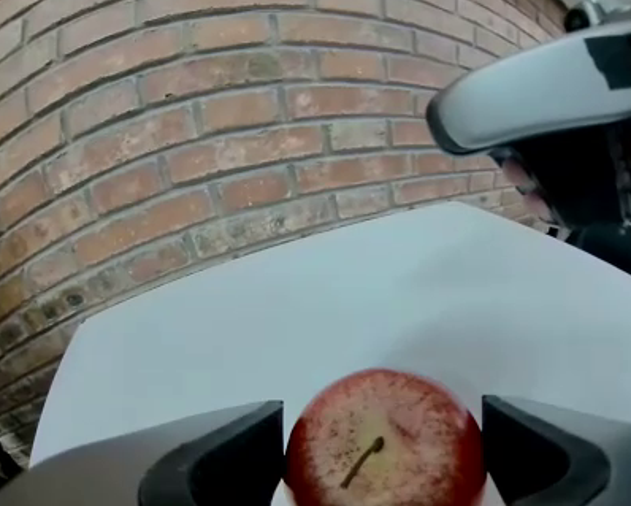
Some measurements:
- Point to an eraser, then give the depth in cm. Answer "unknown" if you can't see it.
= unknown
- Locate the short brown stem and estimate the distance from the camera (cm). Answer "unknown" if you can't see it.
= (357, 465), 7cm
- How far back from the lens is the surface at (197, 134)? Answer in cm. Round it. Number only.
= 33
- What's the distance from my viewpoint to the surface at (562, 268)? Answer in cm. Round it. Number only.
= 22
